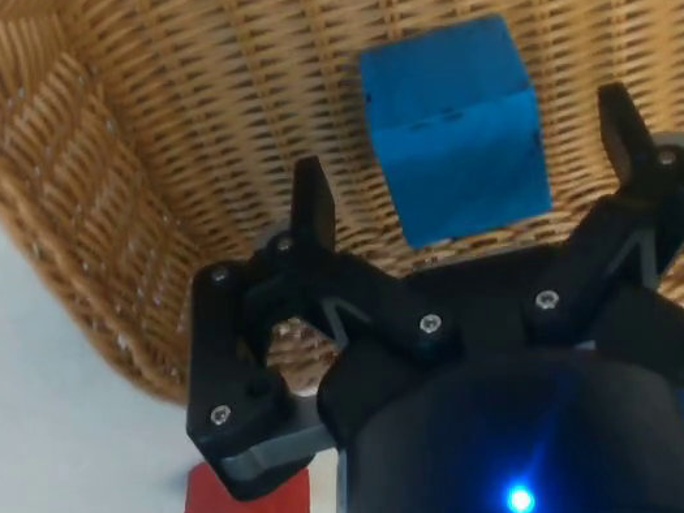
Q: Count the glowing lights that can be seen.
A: One glowing light
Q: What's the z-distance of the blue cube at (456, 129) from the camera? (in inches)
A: Measured from the camera, the blue cube at (456, 129) is 9.5 in away.
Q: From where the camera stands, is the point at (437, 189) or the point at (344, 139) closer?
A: The point at (437, 189) and the point at (344, 139) differ in depth, and the closer of them is the point at (437, 189).
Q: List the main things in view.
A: There is a blue block, a wicker basket, a black robot gripper and part of a red object on a pale surface.
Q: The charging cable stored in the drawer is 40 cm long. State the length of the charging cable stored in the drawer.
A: The charging cable is 40 cm long.
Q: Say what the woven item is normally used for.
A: It is a basket, normally used for holding or carrying things.
